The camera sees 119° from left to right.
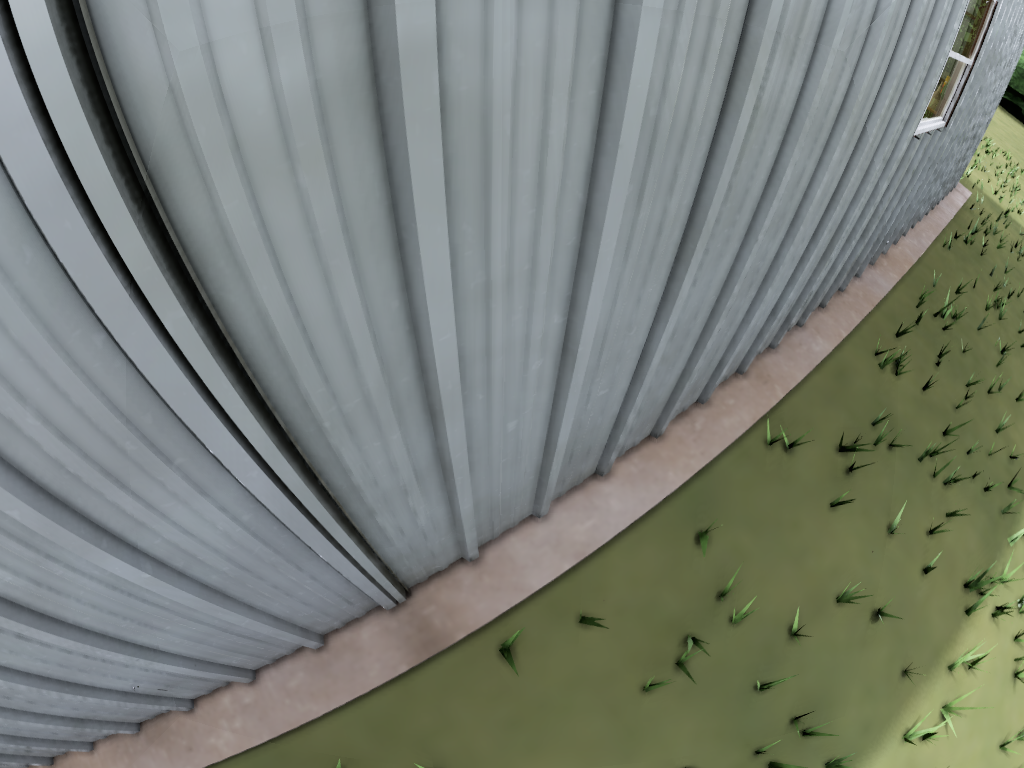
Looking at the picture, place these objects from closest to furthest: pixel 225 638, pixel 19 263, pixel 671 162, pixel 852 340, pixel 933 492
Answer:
pixel 19 263 < pixel 671 162 < pixel 225 638 < pixel 933 492 < pixel 852 340

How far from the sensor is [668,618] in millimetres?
1587

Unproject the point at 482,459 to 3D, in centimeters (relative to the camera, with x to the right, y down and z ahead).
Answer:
(-7.0, 18.0, 116.5)

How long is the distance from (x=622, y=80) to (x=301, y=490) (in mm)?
776

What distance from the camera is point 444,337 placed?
698 millimetres

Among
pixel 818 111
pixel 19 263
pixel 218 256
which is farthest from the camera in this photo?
pixel 818 111

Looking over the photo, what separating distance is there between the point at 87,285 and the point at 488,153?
45.5 cm

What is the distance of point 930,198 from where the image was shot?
9.722 feet

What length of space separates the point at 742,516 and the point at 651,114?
1683 millimetres

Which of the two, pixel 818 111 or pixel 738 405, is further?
pixel 738 405

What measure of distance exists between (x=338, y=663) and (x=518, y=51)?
175.3 cm

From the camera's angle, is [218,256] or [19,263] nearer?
[19,263]

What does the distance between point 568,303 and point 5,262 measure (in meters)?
0.842

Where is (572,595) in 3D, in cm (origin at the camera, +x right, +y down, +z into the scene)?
(21.6, 75.7, 164.1)

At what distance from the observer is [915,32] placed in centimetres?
82.8

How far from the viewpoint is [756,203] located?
105.9cm

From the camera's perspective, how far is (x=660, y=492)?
1.850 m

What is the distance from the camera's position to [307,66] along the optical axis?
0.343 meters

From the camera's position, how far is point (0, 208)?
9.21 inches

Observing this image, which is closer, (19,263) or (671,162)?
(19,263)

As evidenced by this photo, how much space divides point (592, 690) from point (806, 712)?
868 mm

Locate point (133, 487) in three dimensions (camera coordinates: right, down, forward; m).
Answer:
(-0.539, 0.147, 0.545)

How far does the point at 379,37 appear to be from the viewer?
35.4cm
